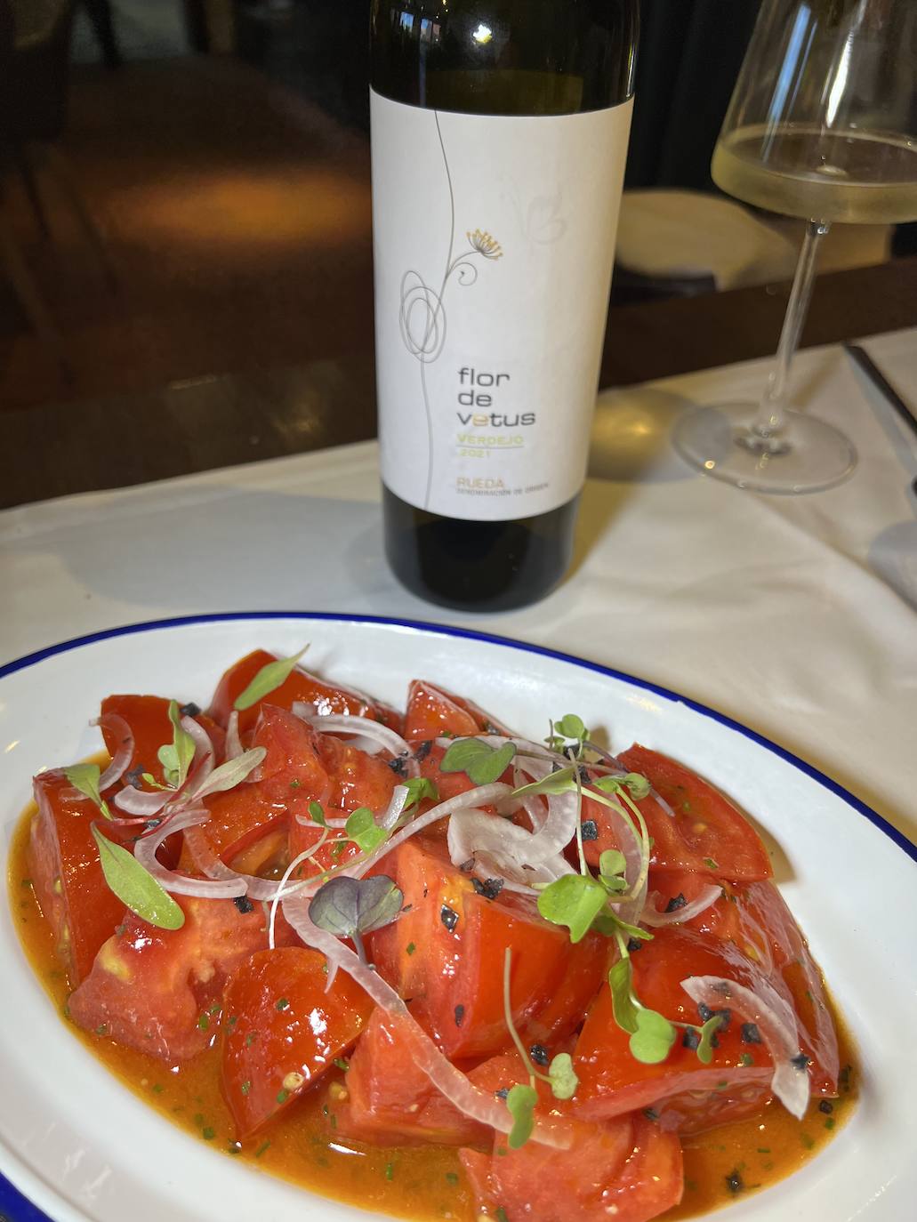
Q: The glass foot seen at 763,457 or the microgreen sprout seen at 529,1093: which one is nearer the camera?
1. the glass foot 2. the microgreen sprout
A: 2. the microgreen sprout
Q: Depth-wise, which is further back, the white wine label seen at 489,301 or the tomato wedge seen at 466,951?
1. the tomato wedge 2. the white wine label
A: 2. the white wine label
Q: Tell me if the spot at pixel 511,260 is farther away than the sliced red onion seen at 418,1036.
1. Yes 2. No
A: 1. Yes
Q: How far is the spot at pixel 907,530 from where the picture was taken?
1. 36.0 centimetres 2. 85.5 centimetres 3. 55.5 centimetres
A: 3. 55.5 centimetres
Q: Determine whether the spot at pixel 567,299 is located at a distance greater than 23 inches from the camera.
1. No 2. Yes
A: 1. No
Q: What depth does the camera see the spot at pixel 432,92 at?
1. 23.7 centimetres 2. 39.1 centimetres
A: 2. 39.1 centimetres
